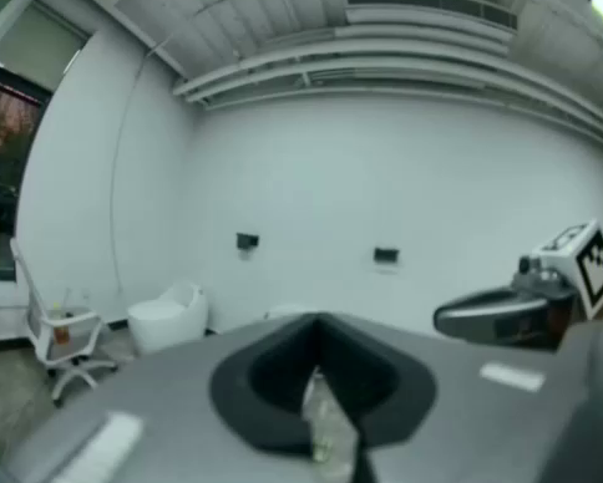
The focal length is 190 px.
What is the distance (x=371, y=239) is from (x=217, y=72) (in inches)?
77.77

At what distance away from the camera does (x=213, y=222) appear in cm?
175.0

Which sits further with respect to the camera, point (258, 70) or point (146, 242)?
point (146, 242)

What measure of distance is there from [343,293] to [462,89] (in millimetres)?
2014

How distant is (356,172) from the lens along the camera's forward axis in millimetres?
1348

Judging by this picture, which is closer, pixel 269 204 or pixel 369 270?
pixel 369 270

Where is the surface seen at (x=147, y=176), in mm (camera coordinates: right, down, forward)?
(-1542, -610, 1525)

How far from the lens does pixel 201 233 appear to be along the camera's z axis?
5.900ft

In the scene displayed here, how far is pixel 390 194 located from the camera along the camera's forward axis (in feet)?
4.17

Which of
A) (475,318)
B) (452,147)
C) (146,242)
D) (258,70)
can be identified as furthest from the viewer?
(146,242)

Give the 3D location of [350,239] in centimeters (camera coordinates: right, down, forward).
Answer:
(36.3, -1.1, 135.9)

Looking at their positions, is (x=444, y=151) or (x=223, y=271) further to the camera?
(x=223, y=271)

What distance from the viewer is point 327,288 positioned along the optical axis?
1407mm

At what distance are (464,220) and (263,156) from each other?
1750 mm

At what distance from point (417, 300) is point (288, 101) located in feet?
6.83

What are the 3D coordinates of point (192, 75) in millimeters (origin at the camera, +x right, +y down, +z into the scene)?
(-1222, -1751, 1430)

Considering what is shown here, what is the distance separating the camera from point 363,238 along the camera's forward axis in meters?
1.33

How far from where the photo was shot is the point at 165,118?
1512mm

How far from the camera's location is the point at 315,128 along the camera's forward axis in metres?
1.45

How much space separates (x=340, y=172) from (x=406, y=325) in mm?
1272

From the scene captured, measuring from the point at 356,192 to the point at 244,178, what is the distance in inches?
40.16

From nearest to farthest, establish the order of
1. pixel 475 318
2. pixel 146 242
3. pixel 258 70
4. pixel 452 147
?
1. pixel 475 318
2. pixel 452 147
3. pixel 258 70
4. pixel 146 242

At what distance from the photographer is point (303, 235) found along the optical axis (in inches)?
57.90
